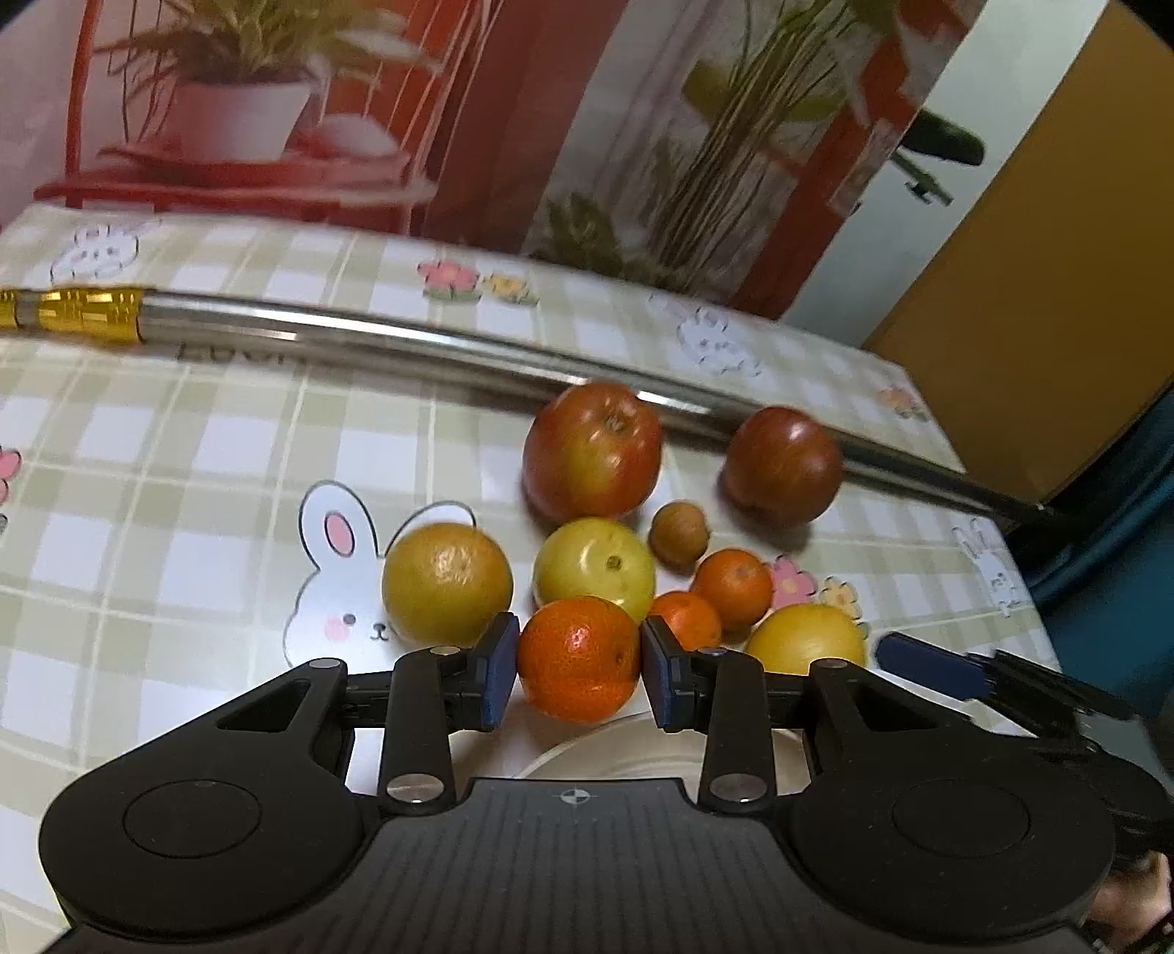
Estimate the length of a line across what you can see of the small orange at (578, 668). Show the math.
Physical span ≈ 3.3 cm
Edges: (578, 596), (578, 722)
Span in pixels = 722 - 596 = 126 px
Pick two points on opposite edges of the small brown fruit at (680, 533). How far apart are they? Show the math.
Physical span ≈ 2.8 cm
Edges: (656, 513), (703, 553)
Span in pixels = √((703 - 656)² + (553 - 513)²) = 62 px
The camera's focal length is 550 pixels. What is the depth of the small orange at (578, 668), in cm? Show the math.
Distance from the camera = focal length · physical span / span in pixels = 550 · 3.3 / 126 = 14.4 cm
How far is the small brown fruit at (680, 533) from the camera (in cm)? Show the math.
Distance from the camera = focal length · physical span / span in pixels = 550 · 2.8 / 62 = 24.8 cm
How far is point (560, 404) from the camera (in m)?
0.223
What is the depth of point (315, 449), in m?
0.218
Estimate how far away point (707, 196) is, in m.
0.539
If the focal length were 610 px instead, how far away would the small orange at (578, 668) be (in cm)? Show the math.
Distance from the camera = focal length · physical span / span in pixels = 610 · 3.3 / 126 = 16.0 cm
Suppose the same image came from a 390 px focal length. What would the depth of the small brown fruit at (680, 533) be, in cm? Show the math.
Distance from the camera = focal length · physical span / span in pixels = 390 · 2.8 / 62 = 17.6 cm
